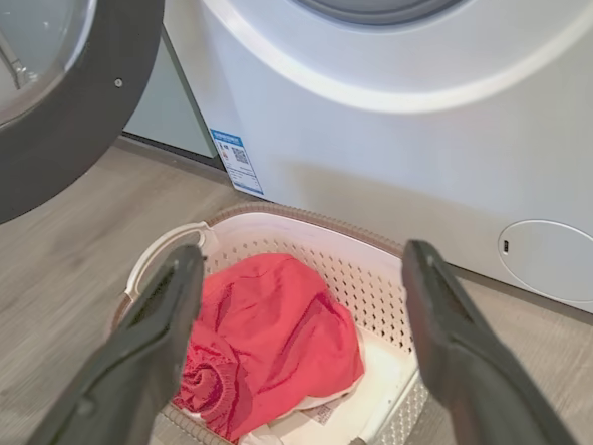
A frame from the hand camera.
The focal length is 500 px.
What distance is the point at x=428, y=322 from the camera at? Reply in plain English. The scene depth at the point at x=428, y=322 is 8.7 cm.
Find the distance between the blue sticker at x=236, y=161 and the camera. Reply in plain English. The distance from the camera to the blue sticker at x=236, y=161 is 73.2 cm.
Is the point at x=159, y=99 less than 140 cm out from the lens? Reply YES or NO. YES.
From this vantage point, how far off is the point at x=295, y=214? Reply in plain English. The range from the camera to the point at x=295, y=214 is 52.6 cm.
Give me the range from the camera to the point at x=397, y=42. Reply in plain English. The point at x=397, y=42 lies at roughly 43.1 cm from the camera.
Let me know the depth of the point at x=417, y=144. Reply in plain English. From the lens, the point at x=417, y=144 is about 47.9 cm away.
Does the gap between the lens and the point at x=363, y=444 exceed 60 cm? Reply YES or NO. NO.
